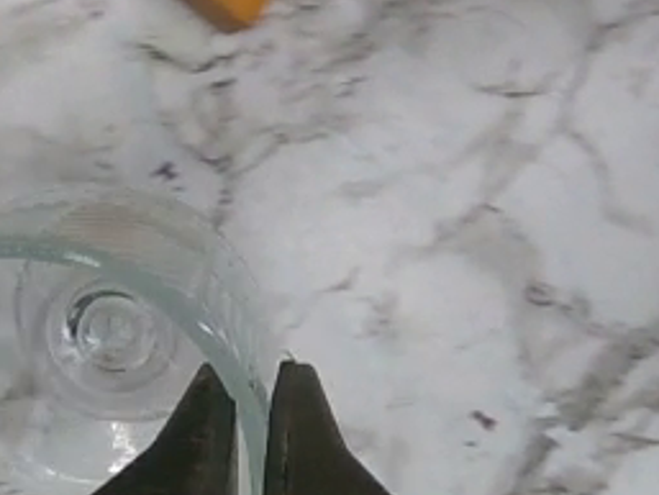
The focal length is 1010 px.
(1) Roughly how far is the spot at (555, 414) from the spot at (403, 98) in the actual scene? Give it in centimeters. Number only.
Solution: 12.4
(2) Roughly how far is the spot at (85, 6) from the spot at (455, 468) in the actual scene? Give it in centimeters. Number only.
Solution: 18.8
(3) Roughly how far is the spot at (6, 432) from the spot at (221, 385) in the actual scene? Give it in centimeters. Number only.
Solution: 6.5
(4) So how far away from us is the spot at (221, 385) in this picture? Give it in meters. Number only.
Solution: 0.131
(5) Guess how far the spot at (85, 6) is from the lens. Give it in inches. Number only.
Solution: 10.9
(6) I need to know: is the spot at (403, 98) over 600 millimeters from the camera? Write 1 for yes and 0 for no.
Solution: 0
